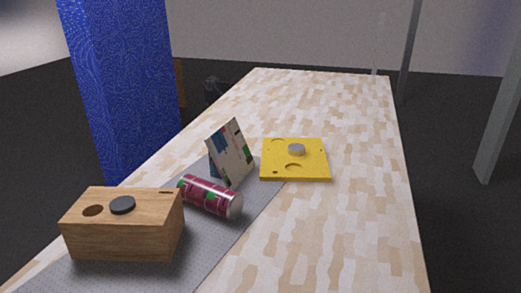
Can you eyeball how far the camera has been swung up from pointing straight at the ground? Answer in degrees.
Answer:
About 62 degrees.
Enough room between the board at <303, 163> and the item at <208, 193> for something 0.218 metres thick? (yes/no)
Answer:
No.
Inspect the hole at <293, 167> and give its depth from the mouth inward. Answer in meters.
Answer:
About 0.008 metres.
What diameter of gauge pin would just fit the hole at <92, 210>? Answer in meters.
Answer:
About 0.032 metres.
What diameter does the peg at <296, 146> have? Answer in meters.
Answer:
About 0.044 metres.
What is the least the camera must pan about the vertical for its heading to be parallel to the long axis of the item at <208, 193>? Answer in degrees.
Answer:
About 57 degrees.
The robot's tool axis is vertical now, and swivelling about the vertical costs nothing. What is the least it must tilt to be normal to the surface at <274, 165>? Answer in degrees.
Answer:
About 0 degrees.
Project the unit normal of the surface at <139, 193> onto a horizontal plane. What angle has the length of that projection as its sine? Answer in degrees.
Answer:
About 0 degrees.
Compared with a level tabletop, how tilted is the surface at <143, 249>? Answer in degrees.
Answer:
About 90 degrees.
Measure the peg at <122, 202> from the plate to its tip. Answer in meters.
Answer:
About 0.009 metres.
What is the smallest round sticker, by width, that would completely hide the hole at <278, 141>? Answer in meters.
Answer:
About 0.040 metres.
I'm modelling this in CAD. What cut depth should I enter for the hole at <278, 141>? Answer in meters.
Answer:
About 0.004 metres.
